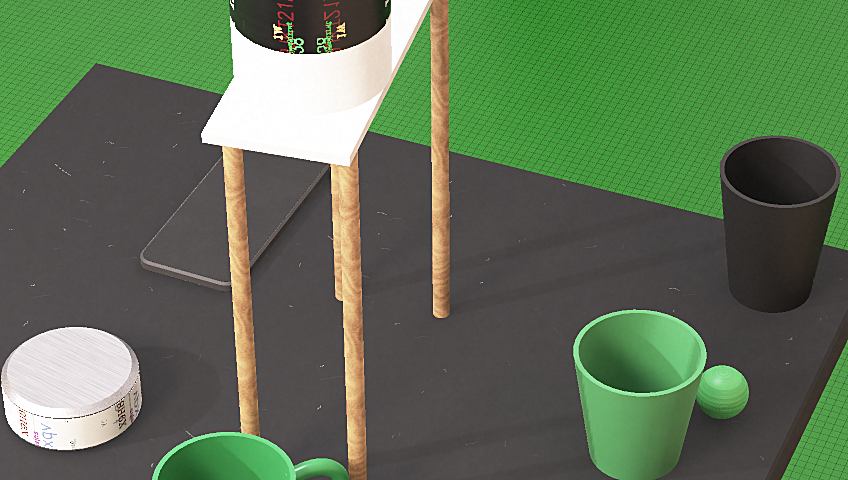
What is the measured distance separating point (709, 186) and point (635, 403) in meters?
1.68

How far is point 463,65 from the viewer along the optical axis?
3479 mm

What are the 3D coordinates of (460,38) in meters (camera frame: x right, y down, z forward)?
(0.047, -0.258, 3.526)

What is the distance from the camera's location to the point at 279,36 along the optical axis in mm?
1466

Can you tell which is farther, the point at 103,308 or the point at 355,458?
the point at 103,308

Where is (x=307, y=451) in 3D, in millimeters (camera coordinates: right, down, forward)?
(-72, 130, 1695)

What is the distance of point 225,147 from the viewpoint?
1510 mm

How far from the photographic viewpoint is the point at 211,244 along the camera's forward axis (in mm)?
1843

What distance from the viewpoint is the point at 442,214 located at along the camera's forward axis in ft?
5.71

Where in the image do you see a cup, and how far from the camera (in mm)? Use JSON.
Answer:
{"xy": [776, 218], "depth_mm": 1734}

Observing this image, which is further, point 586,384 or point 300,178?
point 300,178

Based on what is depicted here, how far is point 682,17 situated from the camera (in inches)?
140.13

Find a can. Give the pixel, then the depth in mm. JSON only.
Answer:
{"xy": [71, 389], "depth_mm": 1689}

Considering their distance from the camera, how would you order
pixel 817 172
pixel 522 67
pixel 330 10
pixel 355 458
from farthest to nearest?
pixel 522 67 → pixel 817 172 → pixel 355 458 → pixel 330 10

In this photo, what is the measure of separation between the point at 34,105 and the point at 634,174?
749mm

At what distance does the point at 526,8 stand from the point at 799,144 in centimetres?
181.5

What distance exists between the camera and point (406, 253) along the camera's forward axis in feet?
6.06

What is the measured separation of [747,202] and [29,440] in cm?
47.1

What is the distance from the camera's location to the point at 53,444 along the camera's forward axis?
169.0 centimetres
